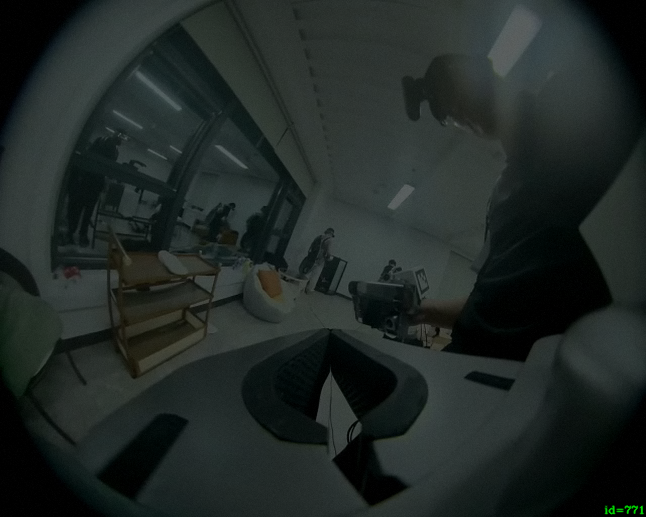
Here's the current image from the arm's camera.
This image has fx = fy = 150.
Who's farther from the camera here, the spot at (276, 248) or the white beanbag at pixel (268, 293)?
spot at (276, 248)
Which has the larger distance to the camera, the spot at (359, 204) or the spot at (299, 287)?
spot at (359, 204)
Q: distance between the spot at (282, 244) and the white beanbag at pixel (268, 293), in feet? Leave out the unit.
6.0
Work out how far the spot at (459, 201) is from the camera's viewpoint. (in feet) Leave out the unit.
7.3
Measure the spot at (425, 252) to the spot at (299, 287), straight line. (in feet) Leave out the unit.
12.1
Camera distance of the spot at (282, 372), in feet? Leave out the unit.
0.2
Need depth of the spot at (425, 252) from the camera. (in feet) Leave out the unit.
13.1
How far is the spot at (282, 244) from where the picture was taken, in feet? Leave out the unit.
11.3
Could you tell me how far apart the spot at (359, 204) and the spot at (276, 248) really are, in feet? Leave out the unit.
8.5
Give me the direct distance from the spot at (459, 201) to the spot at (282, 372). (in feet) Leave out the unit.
11.5
